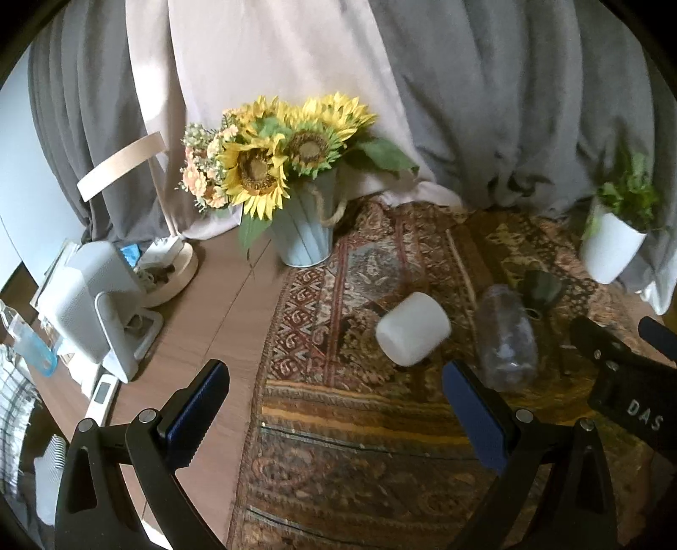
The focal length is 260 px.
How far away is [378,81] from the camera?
32.0cm

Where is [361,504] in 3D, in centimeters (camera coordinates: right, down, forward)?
(2.5, 20.8, 18.3)

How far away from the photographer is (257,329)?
35.5 cm

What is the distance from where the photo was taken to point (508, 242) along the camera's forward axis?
0.429 meters

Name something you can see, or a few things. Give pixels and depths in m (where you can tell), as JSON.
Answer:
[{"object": "toppled clear jar", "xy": [507, 338]}, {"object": "patterned rug", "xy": [359, 423], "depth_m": 0.248}, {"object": "cup", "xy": [412, 329], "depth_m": 0.261}]

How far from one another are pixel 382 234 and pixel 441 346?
25.4 centimetres

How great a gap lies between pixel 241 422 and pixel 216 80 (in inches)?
21.44

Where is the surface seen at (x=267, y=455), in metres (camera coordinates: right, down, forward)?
(-0.072, 0.180, 0.228)

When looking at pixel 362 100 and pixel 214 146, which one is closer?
pixel 214 146

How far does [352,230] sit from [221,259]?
27.2 centimetres

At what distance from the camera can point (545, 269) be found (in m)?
0.367

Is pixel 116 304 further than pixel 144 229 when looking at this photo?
No

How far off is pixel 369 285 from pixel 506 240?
0.307 meters

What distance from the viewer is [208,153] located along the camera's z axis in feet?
0.810

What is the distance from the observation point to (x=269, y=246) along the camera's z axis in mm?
504

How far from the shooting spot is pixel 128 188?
0.510 m

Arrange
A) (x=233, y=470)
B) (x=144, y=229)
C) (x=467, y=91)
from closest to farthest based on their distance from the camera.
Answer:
(x=233, y=470) < (x=467, y=91) < (x=144, y=229)

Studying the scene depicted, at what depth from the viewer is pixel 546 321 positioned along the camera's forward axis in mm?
290
